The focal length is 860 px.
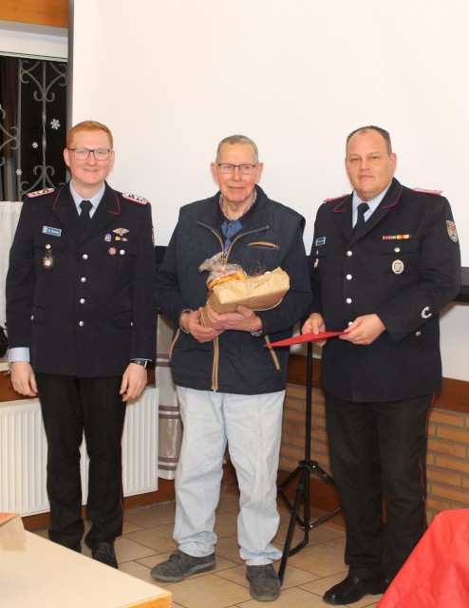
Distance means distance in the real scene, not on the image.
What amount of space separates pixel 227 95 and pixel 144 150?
58 cm

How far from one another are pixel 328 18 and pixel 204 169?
0.91m

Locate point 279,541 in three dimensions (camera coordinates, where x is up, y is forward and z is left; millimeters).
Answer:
(-1041, 3771, -197)

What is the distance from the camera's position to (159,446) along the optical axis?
4277 millimetres

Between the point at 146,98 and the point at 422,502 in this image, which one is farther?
the point at 146,98

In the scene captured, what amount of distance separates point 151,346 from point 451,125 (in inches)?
53.3

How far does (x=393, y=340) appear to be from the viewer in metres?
2.82

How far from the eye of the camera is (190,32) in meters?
3.99

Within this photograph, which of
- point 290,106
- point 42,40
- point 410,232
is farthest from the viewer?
point 42,40

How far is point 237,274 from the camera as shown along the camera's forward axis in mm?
2812

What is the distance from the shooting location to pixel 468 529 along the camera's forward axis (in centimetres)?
133

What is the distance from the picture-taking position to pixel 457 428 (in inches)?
139

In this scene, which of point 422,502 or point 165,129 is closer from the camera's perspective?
point 422,502

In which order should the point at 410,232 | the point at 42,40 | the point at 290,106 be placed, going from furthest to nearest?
the point at 42,40, the point at 290,106, the point at 410,232

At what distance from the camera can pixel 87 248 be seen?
3.19 meters

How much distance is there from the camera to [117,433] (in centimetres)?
329

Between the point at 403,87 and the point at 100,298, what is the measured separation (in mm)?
1366

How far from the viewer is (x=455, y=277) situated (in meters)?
2.81

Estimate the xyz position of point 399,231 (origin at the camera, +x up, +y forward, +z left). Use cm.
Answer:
(24, 287, -55)

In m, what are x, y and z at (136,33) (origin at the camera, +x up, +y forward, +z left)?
(1.32, 4.22, 0.48)

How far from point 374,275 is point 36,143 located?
7.65ft

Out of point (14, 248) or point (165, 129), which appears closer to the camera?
point (14, 248)

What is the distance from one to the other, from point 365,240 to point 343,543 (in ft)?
5.02
